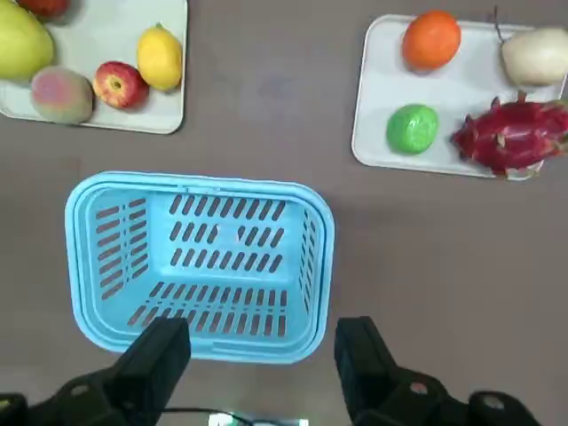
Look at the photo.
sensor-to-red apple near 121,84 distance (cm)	48.8
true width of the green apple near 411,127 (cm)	7.4
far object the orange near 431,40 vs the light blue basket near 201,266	light blue basket
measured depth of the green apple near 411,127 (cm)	47.8
